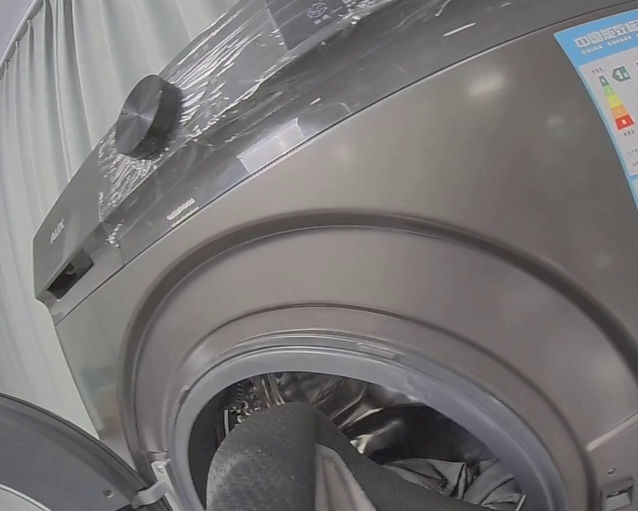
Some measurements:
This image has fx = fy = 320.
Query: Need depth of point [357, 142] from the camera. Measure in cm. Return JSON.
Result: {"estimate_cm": 15.2}
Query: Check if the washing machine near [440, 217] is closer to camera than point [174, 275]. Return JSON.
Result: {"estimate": true}
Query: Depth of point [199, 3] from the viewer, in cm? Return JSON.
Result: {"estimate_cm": 82.1}
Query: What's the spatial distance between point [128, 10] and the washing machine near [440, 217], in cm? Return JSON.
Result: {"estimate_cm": 150.3}
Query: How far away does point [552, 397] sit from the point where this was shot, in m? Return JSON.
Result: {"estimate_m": 0.133}
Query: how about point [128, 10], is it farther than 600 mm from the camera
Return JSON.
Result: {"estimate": true}
